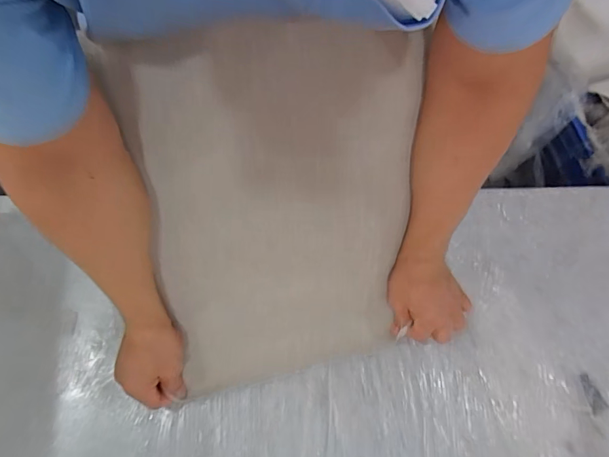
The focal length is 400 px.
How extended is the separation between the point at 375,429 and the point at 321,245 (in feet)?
0.822

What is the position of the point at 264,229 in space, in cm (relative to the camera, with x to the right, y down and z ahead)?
(-4.9, 0.1, 48.1)

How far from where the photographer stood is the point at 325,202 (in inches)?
18.78

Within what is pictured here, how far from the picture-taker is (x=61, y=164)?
1.033ft

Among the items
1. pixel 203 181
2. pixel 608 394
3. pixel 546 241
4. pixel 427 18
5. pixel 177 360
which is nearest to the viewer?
pixel 427 18

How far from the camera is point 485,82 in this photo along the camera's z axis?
36.0 cm

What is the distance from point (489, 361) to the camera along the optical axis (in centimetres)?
57.0

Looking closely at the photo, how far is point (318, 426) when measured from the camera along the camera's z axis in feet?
1.706

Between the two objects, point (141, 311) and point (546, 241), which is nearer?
point (141, 311)

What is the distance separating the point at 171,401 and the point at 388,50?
49.8 centimetres

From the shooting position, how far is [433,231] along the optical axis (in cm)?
47.9

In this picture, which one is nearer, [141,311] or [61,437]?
[141,311]

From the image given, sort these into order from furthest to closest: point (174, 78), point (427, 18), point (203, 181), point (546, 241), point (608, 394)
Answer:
1. point (546, 241)
2. point (608, 394)
3. point (203, 181)
4. point (174, 78)
5. point (427, 18)

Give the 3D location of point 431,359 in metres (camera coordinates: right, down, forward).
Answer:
(0.180, 0.186, 0.572)

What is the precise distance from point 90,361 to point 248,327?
0.801 feet

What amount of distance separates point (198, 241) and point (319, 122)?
7.75 inches

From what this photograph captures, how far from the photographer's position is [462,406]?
1.791ft

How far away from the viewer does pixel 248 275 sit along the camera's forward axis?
19.70 inches

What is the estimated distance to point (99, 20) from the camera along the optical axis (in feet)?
0.807

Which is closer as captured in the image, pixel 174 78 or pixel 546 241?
pixel 174 78

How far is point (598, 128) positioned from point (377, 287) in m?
0.884

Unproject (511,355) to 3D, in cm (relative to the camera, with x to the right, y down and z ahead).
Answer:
(29.5, 18.2, 57.8)

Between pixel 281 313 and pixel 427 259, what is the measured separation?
20.0 centimetres
